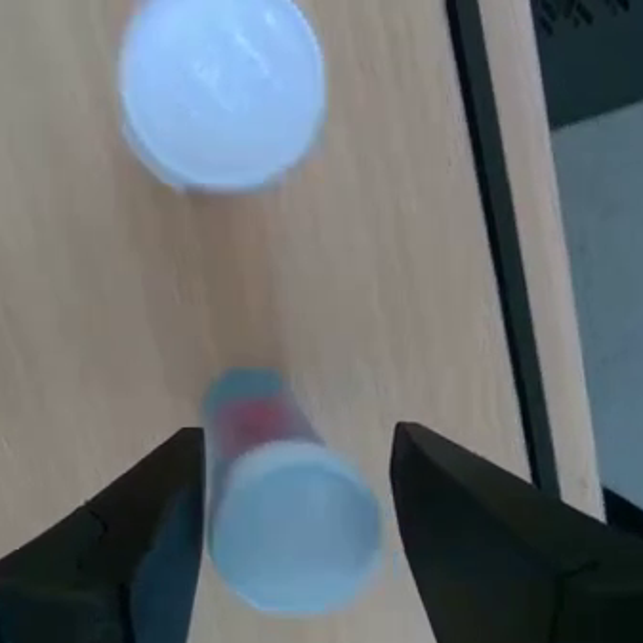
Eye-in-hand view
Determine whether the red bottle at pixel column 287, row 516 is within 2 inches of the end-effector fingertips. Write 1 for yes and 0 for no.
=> 1
